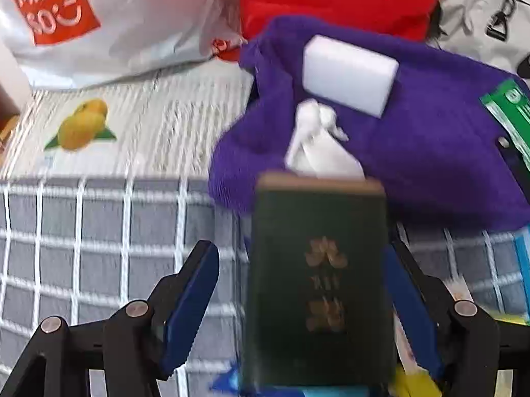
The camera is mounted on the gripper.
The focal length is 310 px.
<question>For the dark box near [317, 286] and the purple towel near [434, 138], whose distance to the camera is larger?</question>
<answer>the purple towel</answer>
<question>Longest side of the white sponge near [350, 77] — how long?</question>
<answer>3.3 in</answer>
